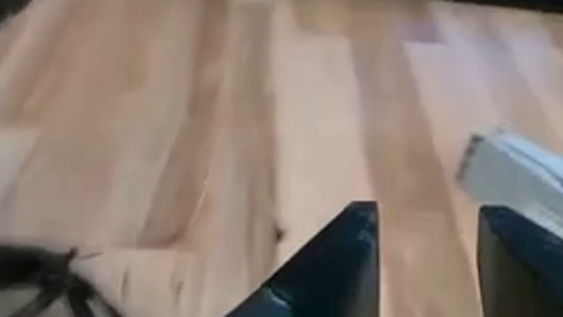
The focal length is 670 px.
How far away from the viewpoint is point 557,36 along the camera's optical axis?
53.1 centimetres

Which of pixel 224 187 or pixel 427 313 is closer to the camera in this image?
pixel 427 313

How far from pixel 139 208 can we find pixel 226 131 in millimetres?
77

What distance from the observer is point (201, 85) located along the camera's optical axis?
426 millimetres

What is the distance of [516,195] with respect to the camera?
342mm

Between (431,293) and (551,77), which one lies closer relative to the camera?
(431,293)

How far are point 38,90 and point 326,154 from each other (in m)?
0.174

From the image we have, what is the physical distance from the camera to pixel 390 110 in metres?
0.424

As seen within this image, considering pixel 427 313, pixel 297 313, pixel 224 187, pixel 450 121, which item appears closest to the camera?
pixel 297 313

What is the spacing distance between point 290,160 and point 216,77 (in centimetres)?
9.3

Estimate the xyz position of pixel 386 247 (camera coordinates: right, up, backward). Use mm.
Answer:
(52, -44, -330)

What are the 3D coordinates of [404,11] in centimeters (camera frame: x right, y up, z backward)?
(10.1, 12.0, -53.6)

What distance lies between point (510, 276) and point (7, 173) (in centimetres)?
31.5

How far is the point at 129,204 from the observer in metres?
0.340

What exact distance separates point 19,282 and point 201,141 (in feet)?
0.406

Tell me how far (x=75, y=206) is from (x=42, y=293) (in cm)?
5.3

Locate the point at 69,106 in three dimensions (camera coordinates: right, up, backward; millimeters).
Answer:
(-121, 30, -398)

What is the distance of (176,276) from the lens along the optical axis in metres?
0.308

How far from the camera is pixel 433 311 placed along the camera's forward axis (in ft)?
0.990

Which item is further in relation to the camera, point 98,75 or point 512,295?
point 98,75

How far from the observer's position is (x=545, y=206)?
330mm

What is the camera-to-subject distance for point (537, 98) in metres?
0.452

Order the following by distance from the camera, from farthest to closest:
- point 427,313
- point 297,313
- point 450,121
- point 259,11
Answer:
point 259,11
point 450,121
point 427,313
point 297,313
